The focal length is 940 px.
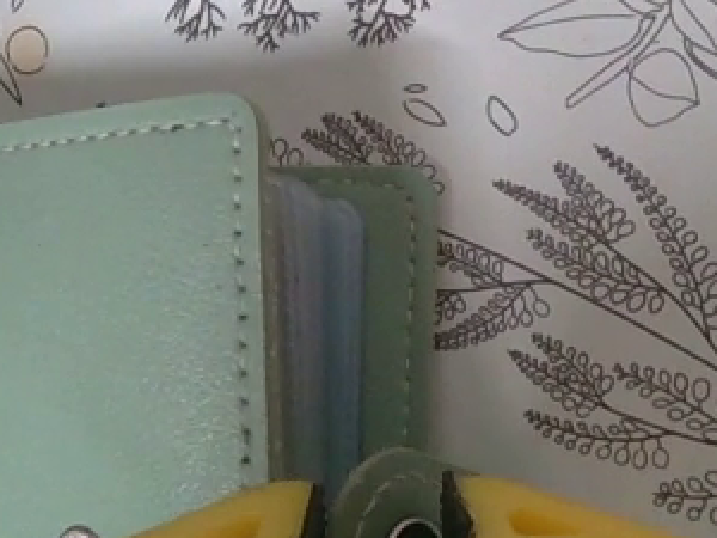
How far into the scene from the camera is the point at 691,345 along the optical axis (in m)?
0.117

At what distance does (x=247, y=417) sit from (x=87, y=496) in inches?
0.94

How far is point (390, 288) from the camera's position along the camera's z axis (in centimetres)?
12.3

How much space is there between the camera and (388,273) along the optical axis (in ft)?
0.404

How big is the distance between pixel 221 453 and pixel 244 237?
0.91 inches

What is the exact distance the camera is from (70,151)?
11.1 cm

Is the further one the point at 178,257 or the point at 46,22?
the point at 46,22

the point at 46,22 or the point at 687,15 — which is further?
the point at 46,22

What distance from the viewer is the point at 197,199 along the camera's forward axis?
103mm

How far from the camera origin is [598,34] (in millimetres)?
118

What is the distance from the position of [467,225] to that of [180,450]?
4.6 centimetres

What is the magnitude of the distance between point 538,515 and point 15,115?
0.099 m

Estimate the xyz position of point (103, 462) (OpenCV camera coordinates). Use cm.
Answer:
(-2.9, 2.2, 10.9)

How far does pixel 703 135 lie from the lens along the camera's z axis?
4.54 inches

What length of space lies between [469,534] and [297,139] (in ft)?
0.215

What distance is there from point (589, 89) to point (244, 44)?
0.158 ft

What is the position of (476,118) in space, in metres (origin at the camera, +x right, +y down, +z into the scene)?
(0.016, -0.020, 0.122)

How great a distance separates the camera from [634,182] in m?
0.118

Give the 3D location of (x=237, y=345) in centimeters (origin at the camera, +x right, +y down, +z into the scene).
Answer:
(-1.3, 0.8, 10.1)

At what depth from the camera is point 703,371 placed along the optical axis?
0.117 meters
